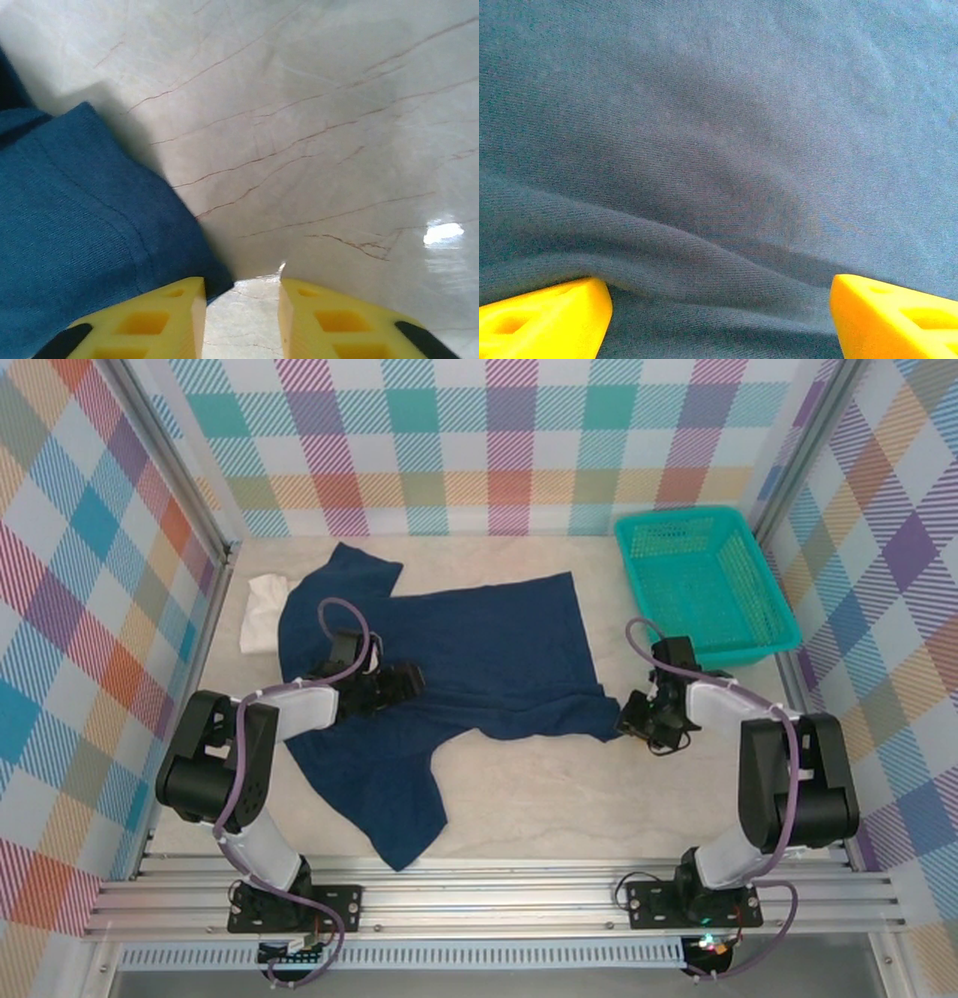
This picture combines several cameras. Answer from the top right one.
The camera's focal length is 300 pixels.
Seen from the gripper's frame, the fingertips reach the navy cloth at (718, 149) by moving 1 mm right, 34 mm up and 38 mm forward.
